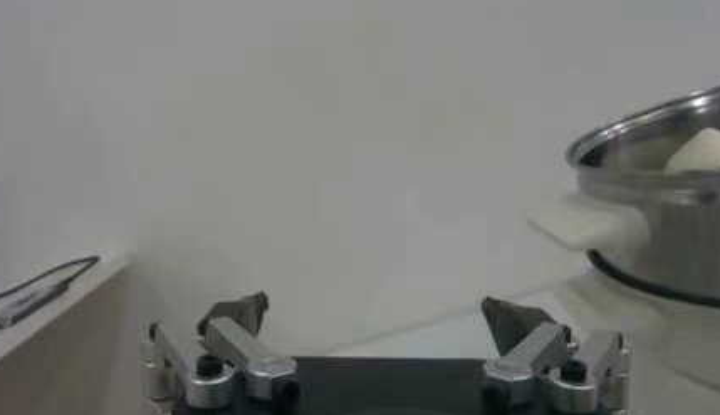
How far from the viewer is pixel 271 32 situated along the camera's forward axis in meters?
0.652

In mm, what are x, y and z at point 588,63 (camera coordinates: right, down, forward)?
(272, -172, 648)

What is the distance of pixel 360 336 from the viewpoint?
72.8cm

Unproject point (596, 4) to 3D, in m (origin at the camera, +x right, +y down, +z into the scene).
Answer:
(0.278, -0.238, 0.633)

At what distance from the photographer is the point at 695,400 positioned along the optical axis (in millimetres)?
342

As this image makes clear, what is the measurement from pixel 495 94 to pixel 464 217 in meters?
0.155

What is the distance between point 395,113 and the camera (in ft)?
2.190

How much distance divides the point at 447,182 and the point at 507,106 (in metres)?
0.117

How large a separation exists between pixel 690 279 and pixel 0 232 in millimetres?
776

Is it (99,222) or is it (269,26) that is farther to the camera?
(99,222)

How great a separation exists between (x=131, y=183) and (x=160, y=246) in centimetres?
8.7

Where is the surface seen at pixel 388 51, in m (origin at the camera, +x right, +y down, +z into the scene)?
(0.034, -0.187, 0.652)

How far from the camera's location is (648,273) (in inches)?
13.05

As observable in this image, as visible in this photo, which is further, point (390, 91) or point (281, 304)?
point (281, 304)

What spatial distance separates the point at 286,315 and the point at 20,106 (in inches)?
16.88

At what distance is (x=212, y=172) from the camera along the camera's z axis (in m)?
0.692

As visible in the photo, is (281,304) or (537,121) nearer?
(537,121)

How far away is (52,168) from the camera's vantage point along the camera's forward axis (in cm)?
69.9

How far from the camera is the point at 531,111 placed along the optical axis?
662mm

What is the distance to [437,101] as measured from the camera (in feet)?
2.175

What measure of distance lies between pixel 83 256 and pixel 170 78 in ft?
0.860
